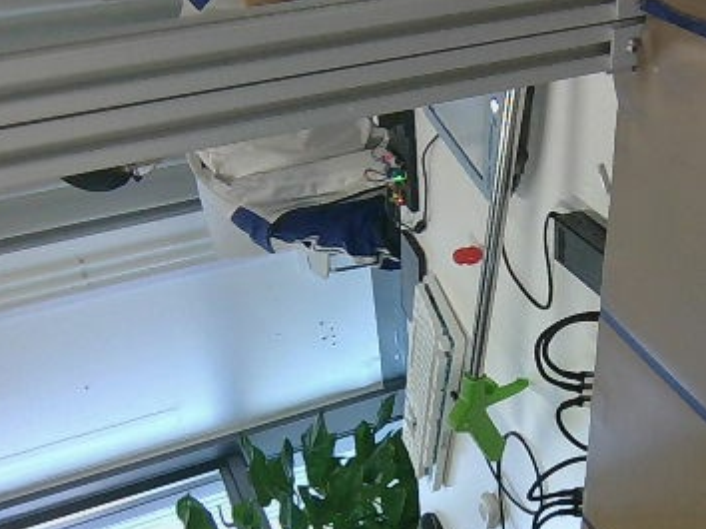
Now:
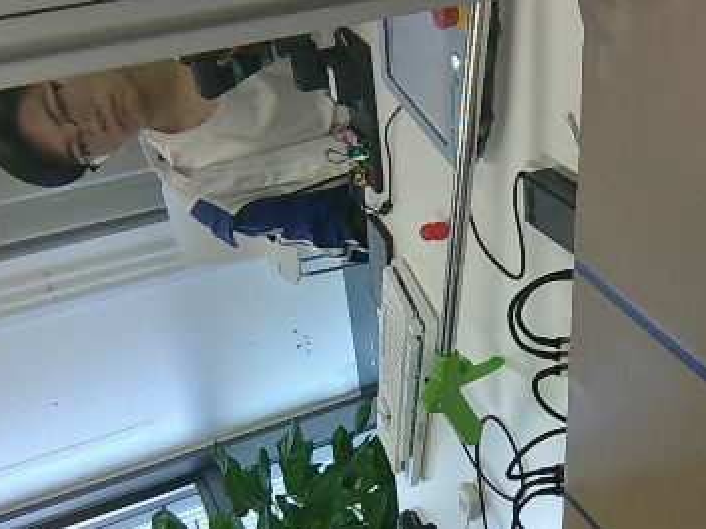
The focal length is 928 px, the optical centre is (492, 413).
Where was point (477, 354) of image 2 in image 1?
[504, 376]
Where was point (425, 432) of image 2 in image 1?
[449, 441]
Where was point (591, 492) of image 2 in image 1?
[608, 521]
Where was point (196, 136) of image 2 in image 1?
[239, 148]
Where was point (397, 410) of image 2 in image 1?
[423, 419]
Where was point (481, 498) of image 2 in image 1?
[501, 508]
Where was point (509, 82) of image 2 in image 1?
[544, 129]
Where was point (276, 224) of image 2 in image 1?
[311, 232]
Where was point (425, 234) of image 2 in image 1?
[458, 258]
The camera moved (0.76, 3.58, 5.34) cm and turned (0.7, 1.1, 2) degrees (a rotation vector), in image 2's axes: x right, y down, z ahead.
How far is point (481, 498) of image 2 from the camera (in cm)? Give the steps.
In image 1: (501, 508)
Lens distortion: small
Without the rotation = (501, 508) rotated by (-0.7, -1.1, -2) degrees = (487, 519)
Parallax in y = 519 - 498 = 21 px
Pixels from centre = 519 - 413 = 106 px
Depth = (focal length × move down - pixels from centre × move ahead) / parallax = (928 × 3.58 - 106 × 5.34) / 21 = (3322.24 - 566.04) / 21 = 2756.2 / 21 = 131.2 cm
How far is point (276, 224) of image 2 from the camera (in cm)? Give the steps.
In image 1: (311, 232)
Lens distortion: small
Without the rotation = (311, 232) rotated by (-0.7, -1.1, -2) degrees = (287, 250)
Parallax in y = 250 - 224 = 26 px
Pixels from centre = 250 - 413 = -163 px
Depth = (focal length × move down - pixels from centre × move ahead) / parallax = (928 × 3.58 - (-163) × 5.34) / 26 = (3322.24 - (-870.42)) / 26 = 4192.66 / 26 = 161.3 cm
